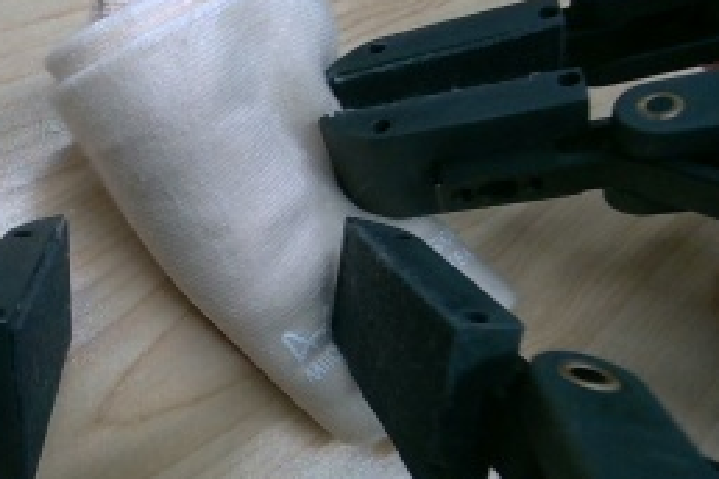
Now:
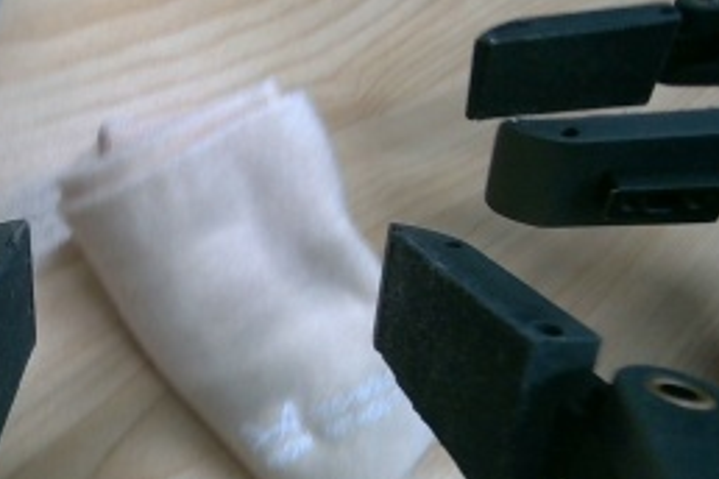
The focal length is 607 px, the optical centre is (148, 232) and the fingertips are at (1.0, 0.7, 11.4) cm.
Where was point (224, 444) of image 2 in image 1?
[259, 369]
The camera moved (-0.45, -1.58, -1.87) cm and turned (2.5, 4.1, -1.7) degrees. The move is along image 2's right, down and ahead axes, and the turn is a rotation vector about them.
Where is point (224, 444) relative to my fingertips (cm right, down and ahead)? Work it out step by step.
Match in image 1: (259, 369)
Lens distortion: small
Without the rotation = (259, 369) rotated by (-2.5, -4.1, 1.7) degrees = (211, 398)
Disparity in y = 398 - 444 = -46 px
Pixels from centre = 398 - 232 = 166 px
Depth = (focal length · move down - pixels from centre · move ahead) / disparity = (607 · (-1.58) - 166 · (-1.87)) / (-46) = (-959.06 - (-310.42)) / (-46) = -648.64 / (-46) = 14.1 cm
Right of the camera = (x - centre x) · depth / focal length = (224 - 148) · 14.1 / 607 = 1.8 cm
Down from the camera = (y - centre y) · depth / focal length = (444 - 232) · 14.1 / 607 = 4.9 cm
Offset = (right, down, depth) - fingertips = (1.8, 4.9, 14.1) - (1.0, 0.7, 11.4) = (0.8, 4.2, 2.7) cm
Would closing now pinch that exact spot? no
